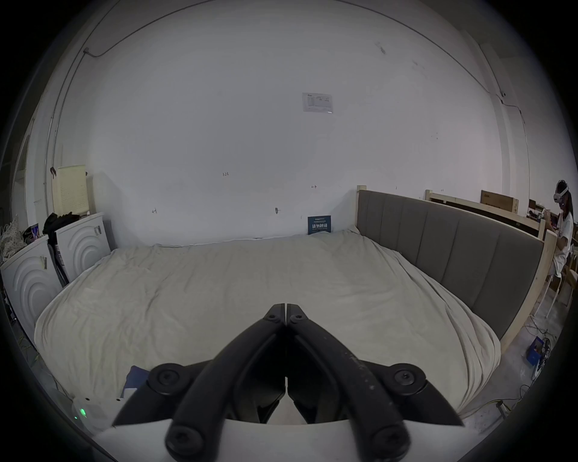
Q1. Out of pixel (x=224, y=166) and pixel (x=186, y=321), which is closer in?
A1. Pixel (x=186, y=321)

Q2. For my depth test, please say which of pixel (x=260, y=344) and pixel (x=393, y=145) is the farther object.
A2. Pixel (x=393, y=145)

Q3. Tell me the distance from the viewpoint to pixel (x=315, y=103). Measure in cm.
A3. Approx. 98.6 centimeters

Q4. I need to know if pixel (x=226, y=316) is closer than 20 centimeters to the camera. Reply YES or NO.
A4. NO

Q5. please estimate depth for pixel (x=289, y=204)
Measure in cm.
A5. Approx. 117.8 centimeters

